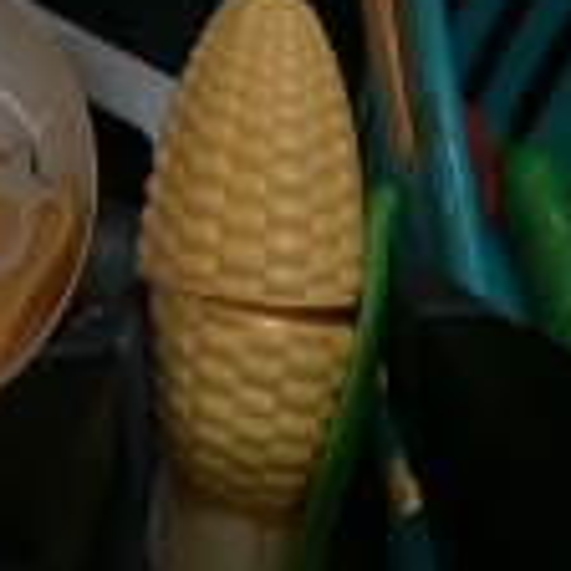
which is deeper the corn seen at x=262, y=201 or the spot at pixel x=124, y=145
The spot at pixel x=124, y=145.

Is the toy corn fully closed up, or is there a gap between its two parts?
There is a gap on one side

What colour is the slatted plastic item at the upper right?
Teal

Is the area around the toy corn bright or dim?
Dim, with dark surroundings

